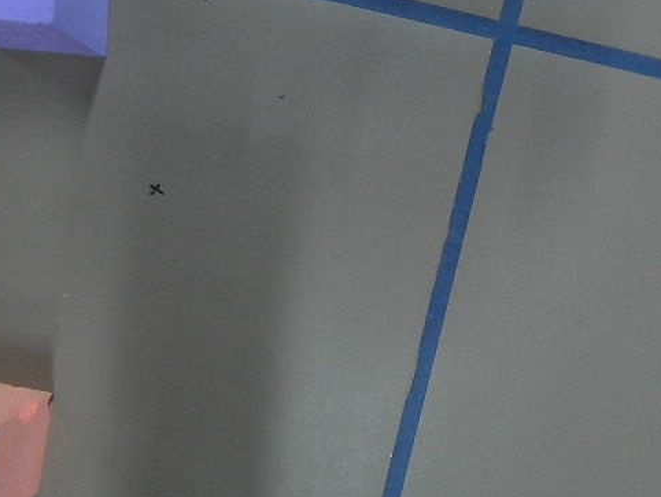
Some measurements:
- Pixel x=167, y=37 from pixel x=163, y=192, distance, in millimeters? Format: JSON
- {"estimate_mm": 83}
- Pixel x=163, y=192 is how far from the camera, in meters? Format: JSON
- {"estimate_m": 0.354}
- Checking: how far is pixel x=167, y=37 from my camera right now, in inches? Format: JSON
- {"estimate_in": 13.7}
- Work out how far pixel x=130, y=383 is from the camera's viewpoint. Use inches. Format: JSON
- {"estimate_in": 14.2}
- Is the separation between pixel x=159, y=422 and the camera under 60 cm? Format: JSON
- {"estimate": true}
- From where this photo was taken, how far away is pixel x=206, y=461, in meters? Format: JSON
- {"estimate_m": 0.361}
